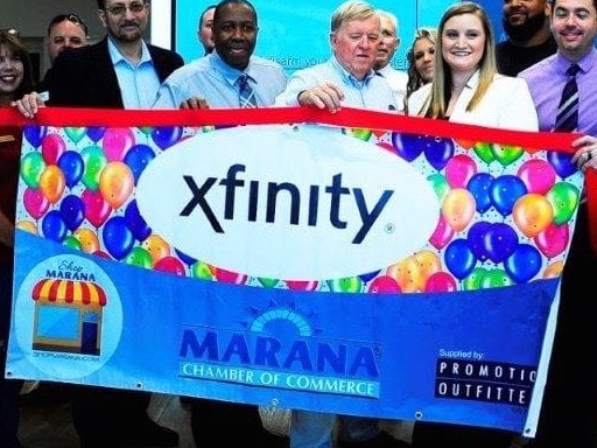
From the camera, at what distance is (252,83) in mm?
4151

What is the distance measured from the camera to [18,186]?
364 cm

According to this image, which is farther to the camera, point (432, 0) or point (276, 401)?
point (432, 0)

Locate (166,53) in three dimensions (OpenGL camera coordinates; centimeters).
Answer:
(-48, 62, -433)

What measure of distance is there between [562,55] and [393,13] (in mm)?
1788

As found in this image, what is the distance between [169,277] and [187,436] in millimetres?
1144

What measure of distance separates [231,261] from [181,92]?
2.67 ft

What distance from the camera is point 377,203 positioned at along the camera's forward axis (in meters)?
3.40

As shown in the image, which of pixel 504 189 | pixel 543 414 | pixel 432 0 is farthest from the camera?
pixel 432 0

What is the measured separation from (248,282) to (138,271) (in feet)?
1.12

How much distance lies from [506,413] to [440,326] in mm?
305

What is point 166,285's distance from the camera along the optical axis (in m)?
3.53

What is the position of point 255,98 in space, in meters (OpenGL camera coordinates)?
(-0.15, 0.43, -4.15)

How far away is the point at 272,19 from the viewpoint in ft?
18.4

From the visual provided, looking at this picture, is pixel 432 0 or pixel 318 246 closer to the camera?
pixel 318 246

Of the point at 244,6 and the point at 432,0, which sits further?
the point at 432,0

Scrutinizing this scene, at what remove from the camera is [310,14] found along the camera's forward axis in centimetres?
559

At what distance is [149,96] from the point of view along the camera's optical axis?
421cm

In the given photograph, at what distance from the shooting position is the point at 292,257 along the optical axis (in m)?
3.44

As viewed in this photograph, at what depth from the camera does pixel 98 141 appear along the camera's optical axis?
3.55 m

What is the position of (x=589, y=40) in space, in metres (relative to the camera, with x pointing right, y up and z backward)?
(0.92, 0.58, -3.86)

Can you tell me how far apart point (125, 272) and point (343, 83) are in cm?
93

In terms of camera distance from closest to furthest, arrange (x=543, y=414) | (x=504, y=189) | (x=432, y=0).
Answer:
(x=504, y=189), (x=543, y=414), (x=432, y=0)
